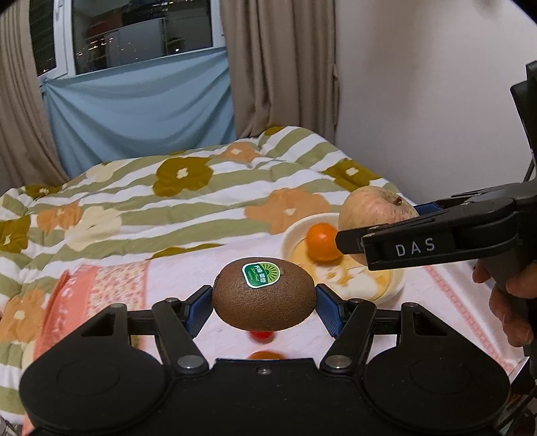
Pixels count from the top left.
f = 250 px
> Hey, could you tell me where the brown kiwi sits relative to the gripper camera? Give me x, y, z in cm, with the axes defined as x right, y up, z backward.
(-0.1, -3.1, -12.7)
